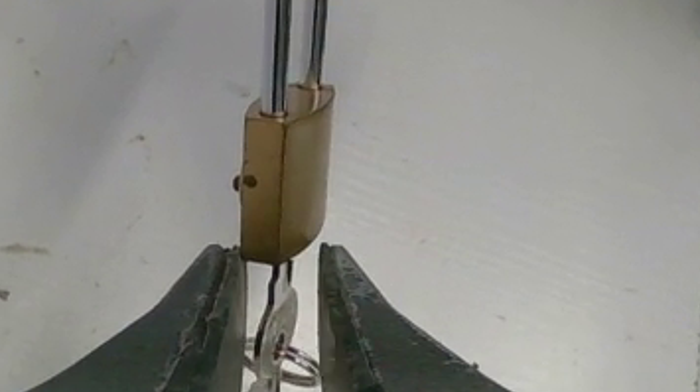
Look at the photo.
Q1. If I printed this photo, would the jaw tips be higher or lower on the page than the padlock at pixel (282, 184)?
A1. Lower

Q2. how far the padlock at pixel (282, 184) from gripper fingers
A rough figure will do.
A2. Approx. 1in

